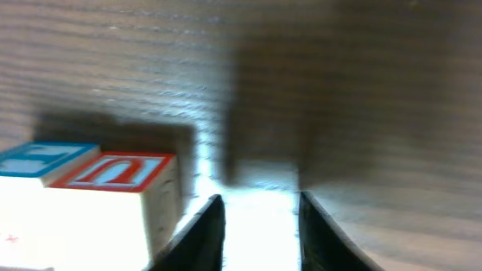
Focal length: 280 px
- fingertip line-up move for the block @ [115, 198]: 0.04 meters left, 0.02 meters up
